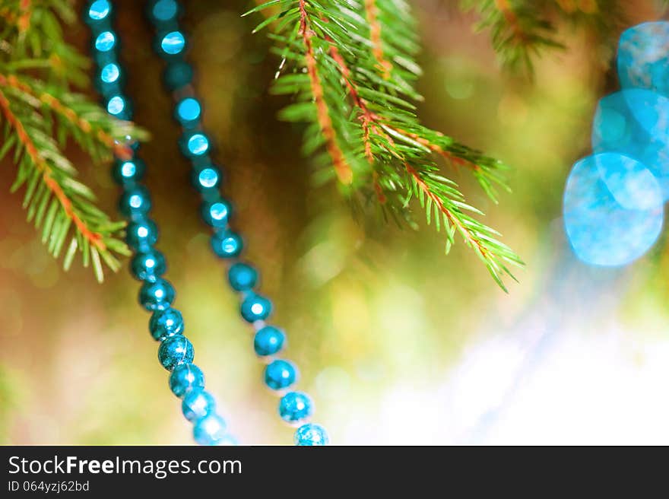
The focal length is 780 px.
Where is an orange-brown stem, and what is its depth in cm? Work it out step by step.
Location: (446, 211)
Edge pixels: (404, 163), (486, 257)
Size in pixels = sqrt((486 - 404)^2 + (257 - 163)^2) = 125 px
Physical size ≈ 3.2 cm
Distance = focal length * physical size / size in pixels = 780 * 3.2 / 125 = 20.0 cm
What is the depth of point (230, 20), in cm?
26.1
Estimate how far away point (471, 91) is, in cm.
27.5
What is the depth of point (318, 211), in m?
0.274
